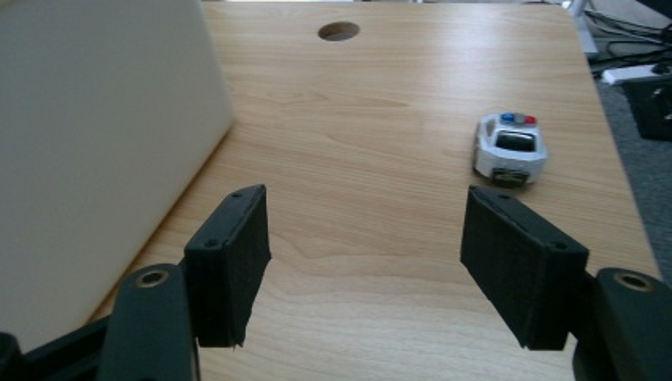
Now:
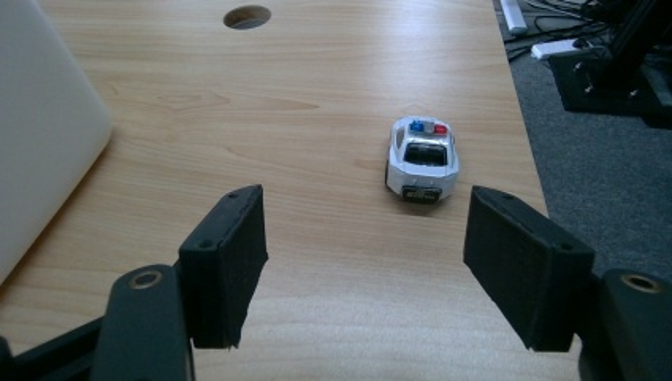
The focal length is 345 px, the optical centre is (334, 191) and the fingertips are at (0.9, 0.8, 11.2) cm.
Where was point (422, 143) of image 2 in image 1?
[512, 132]
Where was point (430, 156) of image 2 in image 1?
[519, 143]
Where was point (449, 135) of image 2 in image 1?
[538, 126]
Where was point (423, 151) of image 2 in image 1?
[513, 139]
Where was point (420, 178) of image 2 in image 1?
[511, 161]
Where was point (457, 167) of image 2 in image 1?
[545, 154]
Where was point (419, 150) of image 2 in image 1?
[509, 138]
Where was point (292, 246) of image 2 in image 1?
[389, 216]
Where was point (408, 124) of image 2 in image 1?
[497, 116]
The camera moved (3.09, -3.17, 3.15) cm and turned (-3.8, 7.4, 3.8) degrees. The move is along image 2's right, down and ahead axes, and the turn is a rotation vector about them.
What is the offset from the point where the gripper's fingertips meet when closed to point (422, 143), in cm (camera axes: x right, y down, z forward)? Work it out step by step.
Same point in image 1: (512, 132)
Lens distortion: small
Without the rotation = (512, 132) rotated by (3.8, -7.4, -3.8) degrees = (456, 102)
Disparity in y = 102 − 143 = -41 px
Pixels from centre = 102 − 191 = -89 px
Depth = (focal length × move down − pixels from centre × move ahead) / disparity = (345 × (-3.17) − (-89) × 3.15) / (-41) = (-1093.65 − (-280.35)) / (-41) = -813.3 / (-41) = 19.8 cm
Right of the camera = (x − centre x) × depth / focal length = (422 − 334) × 19.8 / 345 = 5.1 cm
Down from the camera = (y − centre y) × depth / focal length = (143 − 191) × 19.8 / 345 = -2.8 cm
Offset = (right, down, depth) − fingertips = (5.1, -2.8, 19.8) − (0.9, 0.8, 11.2) = (4.2, -3.6, 8.6) cm
Between the fingers? no
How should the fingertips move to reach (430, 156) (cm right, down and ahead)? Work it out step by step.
Same point in image 1: (519, 143)
Lens distortion: small
Without the rotation = (519, 143) rotated by (3.8, -7.4, -3.8) degrees = (463, 113)
Disparity in y = 113 − 156 = -43 px
Pixels from centre = 113 − 191 = -78 px
Depth = (focal length × move down − pixels from centre × move ahead) / disparity = (345 × (-3.17) − (-78) × 3.15) / (-43) = (-1093.65 − (-245.7)) / (-43) = -847.95 / (-43) = 19.7 cm
Right of the camera = (x − centre x) × depth / focal length = (430 − 334) × 19.7 / 345 = 5.5 cm
Down from the camera = (y − centre y) × depth / focal length = (156 − 191) × 19.7 / 345 = -2.0 cm
Offset = (right, down, depth) − fingertips = (5.5, -2.0, 19.7) − (0.9, 0.8, 11.2) = (4.6, -2.8, 8.5) cm
Between the fingers? no
